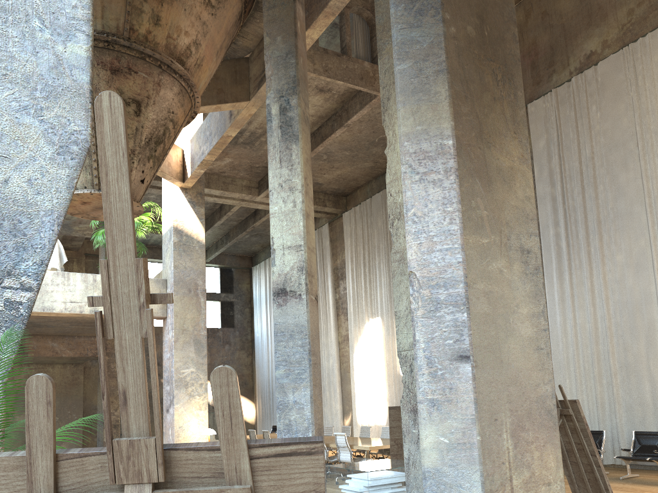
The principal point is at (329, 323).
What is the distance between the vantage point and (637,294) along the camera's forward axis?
1140 centimetres

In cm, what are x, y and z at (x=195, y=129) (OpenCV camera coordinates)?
(-254, -367, 1075)

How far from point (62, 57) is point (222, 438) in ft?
8.43

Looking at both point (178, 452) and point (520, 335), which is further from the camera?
point (520, 335)

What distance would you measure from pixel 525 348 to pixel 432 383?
1.64 meters

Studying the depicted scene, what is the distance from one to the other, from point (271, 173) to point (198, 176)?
17.8ft

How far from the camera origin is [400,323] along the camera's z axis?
14.9ft

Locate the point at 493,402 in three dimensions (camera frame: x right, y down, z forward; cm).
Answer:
(121, 59, 418)

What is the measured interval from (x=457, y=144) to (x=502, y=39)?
49.9 inches

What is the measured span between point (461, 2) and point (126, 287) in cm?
476

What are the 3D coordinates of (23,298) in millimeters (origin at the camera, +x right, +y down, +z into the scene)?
(-1358, -109, 2509)

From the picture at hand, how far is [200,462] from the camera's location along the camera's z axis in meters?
1.00

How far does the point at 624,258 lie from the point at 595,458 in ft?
27.5

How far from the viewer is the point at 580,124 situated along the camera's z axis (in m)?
12.6

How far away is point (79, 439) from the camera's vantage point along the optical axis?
2386 cm

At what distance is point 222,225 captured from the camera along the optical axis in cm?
2407

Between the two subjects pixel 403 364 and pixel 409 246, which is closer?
pixel 409 246

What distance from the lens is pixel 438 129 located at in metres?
3.30

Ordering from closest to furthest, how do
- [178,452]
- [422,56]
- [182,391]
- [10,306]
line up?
[178,452] < [10,306] < [422,56] < [182,391]

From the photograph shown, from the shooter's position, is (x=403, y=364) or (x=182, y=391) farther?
(x=182, y=391)

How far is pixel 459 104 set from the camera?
4.48 metres

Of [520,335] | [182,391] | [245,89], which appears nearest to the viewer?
[520,335]

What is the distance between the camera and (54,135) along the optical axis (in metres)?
2.68
